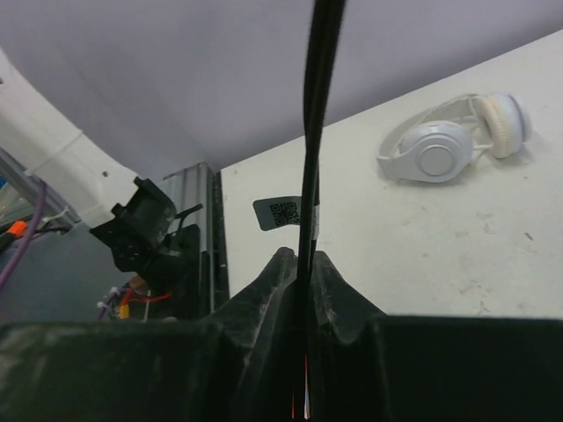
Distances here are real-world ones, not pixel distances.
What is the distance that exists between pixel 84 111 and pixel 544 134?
0.728 m

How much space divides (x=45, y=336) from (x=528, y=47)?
0.849 metres

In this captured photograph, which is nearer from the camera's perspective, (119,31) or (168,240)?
(168,240)

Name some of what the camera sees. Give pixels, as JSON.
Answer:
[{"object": "cable", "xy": [317, 132]}]

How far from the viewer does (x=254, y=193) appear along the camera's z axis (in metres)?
0.639

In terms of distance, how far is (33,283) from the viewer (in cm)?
67.2

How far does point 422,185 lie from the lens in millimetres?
508

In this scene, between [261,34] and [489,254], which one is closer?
[489,254]

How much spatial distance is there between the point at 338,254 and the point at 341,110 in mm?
369

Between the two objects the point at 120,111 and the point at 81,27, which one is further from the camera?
the point at 120,111

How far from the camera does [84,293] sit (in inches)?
23.69

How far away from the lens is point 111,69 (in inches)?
25.34

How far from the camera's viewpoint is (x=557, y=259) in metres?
0.362

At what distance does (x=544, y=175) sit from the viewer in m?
0.443

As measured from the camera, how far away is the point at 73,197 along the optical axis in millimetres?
418

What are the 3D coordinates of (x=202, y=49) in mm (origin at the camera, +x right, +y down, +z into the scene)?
(-129, -268, 643)

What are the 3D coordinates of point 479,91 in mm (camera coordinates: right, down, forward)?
(335, -201, 617)

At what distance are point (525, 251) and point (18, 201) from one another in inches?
41.81
